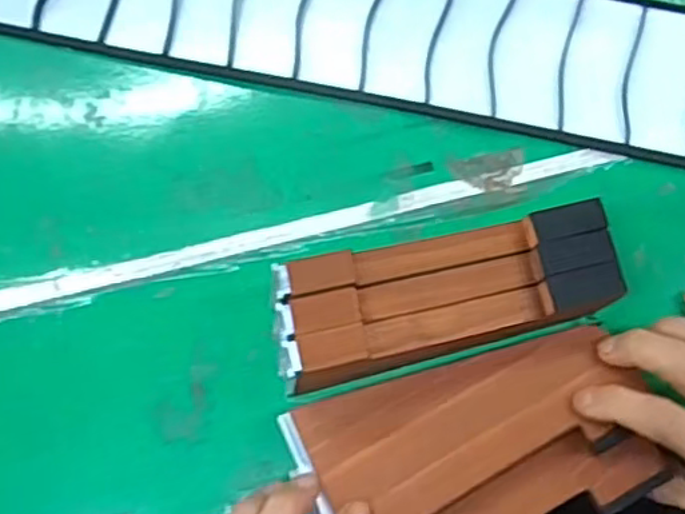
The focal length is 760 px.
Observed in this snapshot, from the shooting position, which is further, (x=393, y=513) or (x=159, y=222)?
(x=159, y=222)

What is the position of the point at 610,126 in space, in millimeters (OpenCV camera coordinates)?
(147, -71, 391)

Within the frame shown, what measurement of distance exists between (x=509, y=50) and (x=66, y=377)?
0.28 meters

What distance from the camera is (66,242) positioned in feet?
1.38

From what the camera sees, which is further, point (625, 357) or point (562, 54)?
point (562, 54)

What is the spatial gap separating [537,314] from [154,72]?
0.25 m

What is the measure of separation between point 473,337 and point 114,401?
0.18m

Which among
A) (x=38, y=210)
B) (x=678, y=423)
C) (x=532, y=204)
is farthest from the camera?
(x=38, y=210)

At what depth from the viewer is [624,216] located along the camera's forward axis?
380 mm

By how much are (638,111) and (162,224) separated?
26.2cm

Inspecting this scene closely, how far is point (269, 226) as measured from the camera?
41.0cm

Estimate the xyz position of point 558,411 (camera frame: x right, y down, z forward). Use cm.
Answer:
(9.8, 6.9, 33.5)

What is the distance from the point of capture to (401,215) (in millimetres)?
398

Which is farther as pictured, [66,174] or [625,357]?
[66,174]

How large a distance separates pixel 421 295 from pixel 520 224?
0.06m

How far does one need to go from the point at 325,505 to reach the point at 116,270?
162 mm

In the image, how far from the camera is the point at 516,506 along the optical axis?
343 millimetres

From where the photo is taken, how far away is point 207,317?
0.40m

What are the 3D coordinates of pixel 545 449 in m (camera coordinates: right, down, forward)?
(0.093, 0.087, 0.341)

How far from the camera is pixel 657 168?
384 millimetres

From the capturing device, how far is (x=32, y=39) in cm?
44.7

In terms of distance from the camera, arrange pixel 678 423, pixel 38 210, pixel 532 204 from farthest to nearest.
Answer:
pixel 38 210 > pixel 532 204 > pixel 678 423

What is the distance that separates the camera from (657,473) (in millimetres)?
336
